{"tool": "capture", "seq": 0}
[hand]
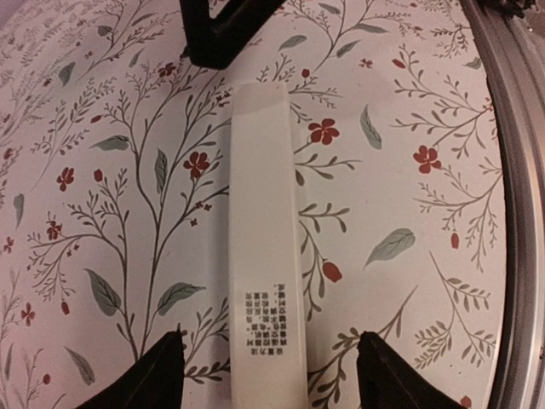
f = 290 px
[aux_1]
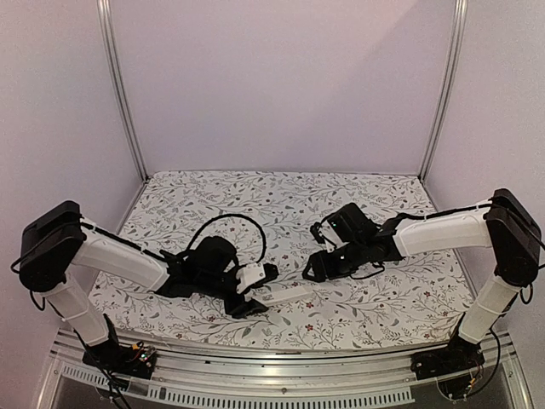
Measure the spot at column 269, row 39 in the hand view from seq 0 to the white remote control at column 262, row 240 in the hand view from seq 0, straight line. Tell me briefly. Approximately 157 millimetres.
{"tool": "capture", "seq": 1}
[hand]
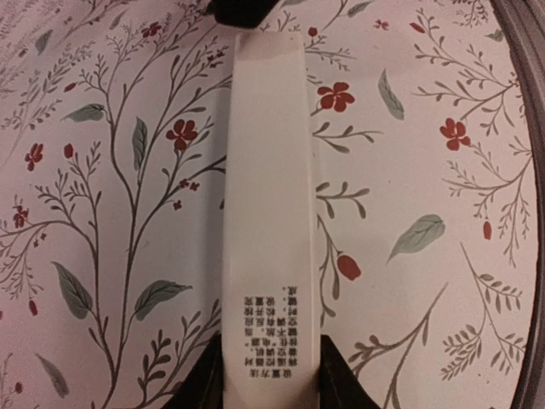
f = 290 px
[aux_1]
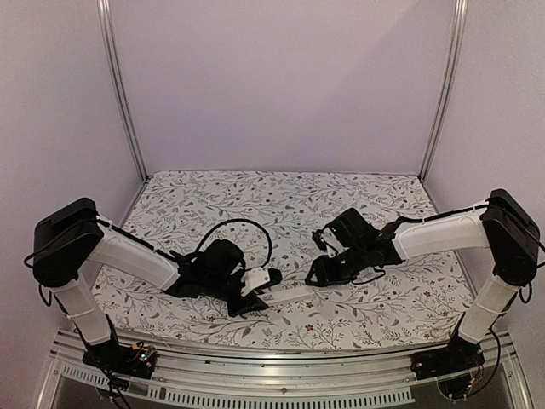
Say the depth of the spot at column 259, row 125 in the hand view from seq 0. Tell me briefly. I'd estimate 131 millimetres.
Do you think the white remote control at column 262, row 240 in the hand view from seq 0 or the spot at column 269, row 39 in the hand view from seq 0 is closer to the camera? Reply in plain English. The white remote control at column 262, row 240 in the hand view from seq 0, I think.
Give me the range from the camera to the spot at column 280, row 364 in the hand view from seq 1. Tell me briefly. I'd say 72 millimetres.
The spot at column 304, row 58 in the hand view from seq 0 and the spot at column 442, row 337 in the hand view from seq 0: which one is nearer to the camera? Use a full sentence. The closer one is the spot at column 442, row 337 in the hand view from seq 0.
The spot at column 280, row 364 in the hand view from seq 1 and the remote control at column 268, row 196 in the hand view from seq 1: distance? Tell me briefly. I'd say 49 millimetres.
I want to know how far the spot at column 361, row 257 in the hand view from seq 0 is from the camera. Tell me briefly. It's roughly 133 millimetres from the lens.
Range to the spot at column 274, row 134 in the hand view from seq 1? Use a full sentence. The spot at column 274, row 134 in the hand view from seq 1 sits about 94 millimetres away.
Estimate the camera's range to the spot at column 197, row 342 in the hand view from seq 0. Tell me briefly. Its depth is about 123 millimetres.
